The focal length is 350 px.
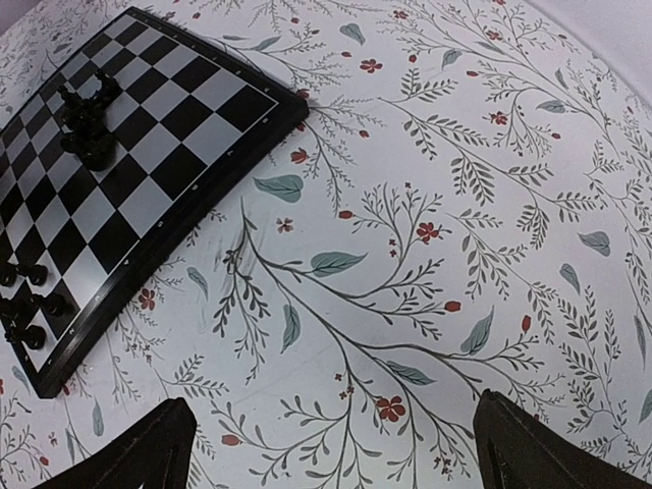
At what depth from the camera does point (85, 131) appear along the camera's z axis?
0.722ft

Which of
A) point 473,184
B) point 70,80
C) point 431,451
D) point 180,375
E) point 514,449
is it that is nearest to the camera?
point 514,449

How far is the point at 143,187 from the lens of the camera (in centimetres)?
20.8

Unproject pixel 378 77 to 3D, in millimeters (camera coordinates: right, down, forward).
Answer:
(39, -126, 245)

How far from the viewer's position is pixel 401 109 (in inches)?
9.22

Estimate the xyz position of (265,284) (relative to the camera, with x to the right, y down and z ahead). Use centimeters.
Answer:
(-3.7, 2.5, 20.1)

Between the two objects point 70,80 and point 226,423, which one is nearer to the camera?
point 226,423

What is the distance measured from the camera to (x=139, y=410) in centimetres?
18.0

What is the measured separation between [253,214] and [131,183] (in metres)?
0.09

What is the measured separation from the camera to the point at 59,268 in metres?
0.19

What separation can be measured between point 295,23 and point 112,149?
0.626 ft

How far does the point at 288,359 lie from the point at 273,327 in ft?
0.07

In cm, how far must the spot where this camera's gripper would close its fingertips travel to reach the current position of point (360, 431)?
9.7

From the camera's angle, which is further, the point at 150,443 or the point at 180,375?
the point at 180,375

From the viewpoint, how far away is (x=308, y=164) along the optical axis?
0.735ft

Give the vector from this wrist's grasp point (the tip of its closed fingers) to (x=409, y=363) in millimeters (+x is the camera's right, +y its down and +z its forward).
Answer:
(44, 15, 90)

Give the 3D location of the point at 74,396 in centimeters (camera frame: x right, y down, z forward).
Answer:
(-17.8, 10.8, 18.2)

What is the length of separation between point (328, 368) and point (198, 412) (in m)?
0.08

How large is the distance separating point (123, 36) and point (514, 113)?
370 mm

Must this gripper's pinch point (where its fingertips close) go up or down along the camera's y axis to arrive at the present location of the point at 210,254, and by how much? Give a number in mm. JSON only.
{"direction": "up", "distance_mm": 45}

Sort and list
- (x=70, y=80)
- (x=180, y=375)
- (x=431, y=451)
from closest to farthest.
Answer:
(x=431, y=451)
(x=180, y=375)
(x=70, y=80)

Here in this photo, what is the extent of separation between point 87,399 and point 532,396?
11.38 inches

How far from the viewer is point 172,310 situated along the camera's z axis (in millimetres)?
199

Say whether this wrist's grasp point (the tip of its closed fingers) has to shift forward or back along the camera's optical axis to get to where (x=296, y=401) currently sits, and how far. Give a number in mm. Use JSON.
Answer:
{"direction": "forward", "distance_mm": 86}

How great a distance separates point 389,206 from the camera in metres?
0.21

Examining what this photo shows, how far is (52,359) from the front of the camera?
175 mm

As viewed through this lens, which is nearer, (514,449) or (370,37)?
(514,449)
